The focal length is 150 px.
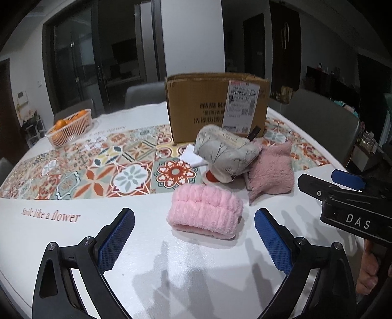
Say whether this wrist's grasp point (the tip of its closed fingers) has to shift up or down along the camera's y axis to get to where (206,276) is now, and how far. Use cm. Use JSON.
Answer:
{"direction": "down", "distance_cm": 9.1}

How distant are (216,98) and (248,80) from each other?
8.3cm

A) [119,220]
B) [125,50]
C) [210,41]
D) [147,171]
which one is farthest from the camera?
[125,50]

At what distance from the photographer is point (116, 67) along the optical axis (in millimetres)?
2755

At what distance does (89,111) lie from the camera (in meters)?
0.524

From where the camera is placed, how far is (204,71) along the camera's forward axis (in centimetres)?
130.2

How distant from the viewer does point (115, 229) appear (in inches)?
3.12

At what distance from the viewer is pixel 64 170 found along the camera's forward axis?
1.034ft

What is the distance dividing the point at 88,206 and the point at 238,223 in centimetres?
25.6

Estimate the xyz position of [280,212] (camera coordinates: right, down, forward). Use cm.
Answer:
(13.1, 7.0, 19.6)

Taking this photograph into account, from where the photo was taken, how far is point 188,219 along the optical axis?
160mm

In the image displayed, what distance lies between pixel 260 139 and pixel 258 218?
312 millimetres

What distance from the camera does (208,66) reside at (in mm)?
1266

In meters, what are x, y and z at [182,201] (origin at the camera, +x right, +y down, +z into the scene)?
(-0.014, 0.041, 0.175)

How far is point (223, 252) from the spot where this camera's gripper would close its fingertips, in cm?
8.6

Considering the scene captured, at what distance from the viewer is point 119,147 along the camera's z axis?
0.376m

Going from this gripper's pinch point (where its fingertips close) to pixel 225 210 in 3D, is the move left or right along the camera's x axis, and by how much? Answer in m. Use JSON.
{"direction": "right", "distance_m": 0.035}

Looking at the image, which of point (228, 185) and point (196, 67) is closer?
point (228, 185)

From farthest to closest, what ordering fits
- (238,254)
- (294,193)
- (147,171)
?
1. (147,171)
2. (294,193)
3. (238,254)

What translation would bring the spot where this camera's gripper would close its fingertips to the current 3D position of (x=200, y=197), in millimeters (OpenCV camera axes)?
(8, 1, 41)

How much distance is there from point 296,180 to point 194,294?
0.256 metres

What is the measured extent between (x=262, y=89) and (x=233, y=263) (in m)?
0.336

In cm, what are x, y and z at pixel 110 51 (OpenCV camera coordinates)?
(-201.3, -276.2, 241.5)

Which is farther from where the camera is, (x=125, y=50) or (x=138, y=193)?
(x=125, y=50)

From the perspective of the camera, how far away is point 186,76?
382 millimetres

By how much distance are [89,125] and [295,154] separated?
77.7 cm

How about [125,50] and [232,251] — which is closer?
[232,251]
